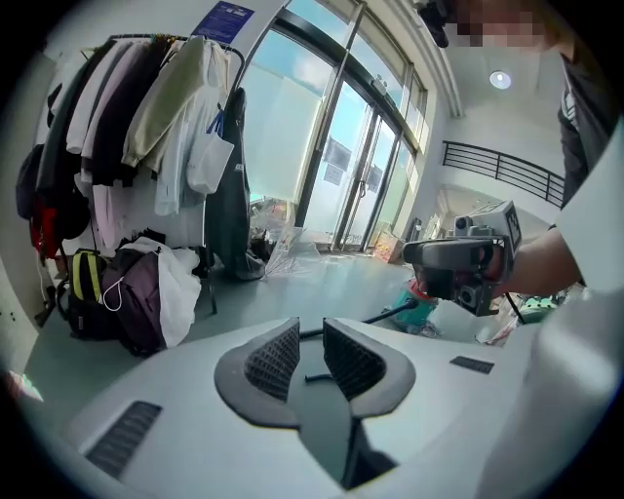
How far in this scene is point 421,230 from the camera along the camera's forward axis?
142.79 inches

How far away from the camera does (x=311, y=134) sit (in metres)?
1.389

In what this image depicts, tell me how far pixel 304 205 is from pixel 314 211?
0.209 meters

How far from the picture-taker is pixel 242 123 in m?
0.622

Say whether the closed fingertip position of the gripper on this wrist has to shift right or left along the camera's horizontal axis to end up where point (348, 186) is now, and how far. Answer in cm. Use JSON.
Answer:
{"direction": "right", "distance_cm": 50.6}

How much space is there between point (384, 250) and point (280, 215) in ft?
6.950

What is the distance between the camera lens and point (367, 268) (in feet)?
6.947

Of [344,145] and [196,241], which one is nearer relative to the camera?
[196,241]

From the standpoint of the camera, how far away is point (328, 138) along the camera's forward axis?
1470 millimetres

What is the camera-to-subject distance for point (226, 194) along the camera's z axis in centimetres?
71.9

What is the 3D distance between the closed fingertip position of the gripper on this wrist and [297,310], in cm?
97.6

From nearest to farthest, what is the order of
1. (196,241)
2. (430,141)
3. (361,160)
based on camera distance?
(196,241)
(361,160)
(430,141)

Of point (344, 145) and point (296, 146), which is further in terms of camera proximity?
point (344, 145)

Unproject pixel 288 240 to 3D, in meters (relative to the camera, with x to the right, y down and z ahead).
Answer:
(-0.218, -0.065, 1.339)

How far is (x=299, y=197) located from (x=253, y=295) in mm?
1128

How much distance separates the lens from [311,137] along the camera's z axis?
139.5 cm

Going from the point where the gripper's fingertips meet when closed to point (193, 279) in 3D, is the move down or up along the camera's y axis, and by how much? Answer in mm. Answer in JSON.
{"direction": "down", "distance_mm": 107}

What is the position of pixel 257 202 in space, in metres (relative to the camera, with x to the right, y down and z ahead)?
(-0.577, -0.484, 1.491)

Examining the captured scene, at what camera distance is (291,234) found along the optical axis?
53.77 inches

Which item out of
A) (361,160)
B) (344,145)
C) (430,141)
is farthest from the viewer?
(430,141)

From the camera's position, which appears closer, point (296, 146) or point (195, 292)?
point (195, 292)

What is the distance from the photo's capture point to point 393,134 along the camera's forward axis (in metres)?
2.023

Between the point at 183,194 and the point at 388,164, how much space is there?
287.9cm

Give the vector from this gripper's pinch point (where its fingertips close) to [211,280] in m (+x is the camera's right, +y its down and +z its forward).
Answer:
(-0.609, 0.144, 0.662)

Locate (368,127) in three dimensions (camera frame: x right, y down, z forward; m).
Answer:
(0.793, -1.702, 1.671)

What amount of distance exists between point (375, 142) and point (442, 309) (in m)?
2.477

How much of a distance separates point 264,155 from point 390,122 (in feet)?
7.267
